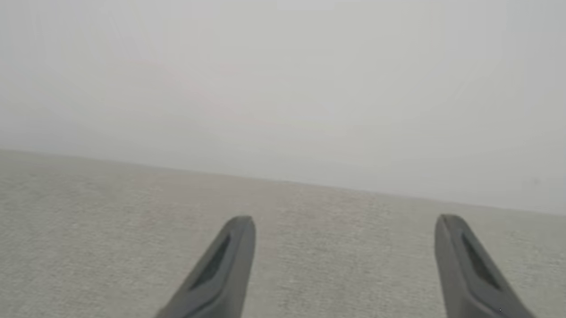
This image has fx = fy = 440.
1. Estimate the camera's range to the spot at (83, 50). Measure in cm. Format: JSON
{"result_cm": 58.6}
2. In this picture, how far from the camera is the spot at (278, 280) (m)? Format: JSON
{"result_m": 0.297}
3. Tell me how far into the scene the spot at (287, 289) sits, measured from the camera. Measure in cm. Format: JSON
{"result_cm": 28.9}
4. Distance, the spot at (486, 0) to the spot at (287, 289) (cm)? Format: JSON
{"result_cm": 37.1}
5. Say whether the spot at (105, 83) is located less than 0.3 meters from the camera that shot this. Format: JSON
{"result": false}
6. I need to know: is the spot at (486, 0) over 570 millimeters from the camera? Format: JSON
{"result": false}
